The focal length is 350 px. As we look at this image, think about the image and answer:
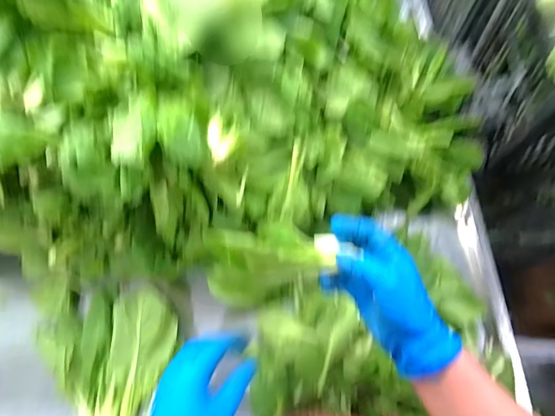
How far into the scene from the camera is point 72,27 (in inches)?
17.69

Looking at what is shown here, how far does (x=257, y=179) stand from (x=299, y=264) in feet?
0.589

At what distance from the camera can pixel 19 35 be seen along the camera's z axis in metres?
0.411

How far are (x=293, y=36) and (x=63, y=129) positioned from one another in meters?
0.320

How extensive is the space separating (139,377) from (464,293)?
508mm

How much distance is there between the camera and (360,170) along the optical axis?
1.852ft

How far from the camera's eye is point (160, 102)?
1.457 ft

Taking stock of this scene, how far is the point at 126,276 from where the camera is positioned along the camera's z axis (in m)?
0.606

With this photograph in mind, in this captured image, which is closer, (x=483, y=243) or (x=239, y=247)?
(x=239, y=247)

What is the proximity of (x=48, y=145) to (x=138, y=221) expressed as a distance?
162mm

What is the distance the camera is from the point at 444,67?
700 mm

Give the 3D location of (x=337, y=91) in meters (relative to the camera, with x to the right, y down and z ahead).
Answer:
(0.095, -0.186, 0.560)

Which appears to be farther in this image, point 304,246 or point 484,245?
point 484,245

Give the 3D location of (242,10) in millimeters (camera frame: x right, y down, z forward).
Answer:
(-46, -264, 470)

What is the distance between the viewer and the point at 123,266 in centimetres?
60.8

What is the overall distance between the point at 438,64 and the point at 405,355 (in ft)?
2.018

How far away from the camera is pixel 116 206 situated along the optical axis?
0.473 meters

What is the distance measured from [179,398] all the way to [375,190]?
1.293 ft

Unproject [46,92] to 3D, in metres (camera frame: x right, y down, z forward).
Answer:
(-0.277, -0.138, 0.423)

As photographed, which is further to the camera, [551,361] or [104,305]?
[551,361]

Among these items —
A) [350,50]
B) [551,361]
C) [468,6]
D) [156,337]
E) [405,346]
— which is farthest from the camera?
[551,361]

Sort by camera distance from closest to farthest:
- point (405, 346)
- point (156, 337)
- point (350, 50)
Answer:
point (405, 346) → point (156, 337) → point (350, 50)

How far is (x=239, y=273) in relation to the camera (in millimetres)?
358
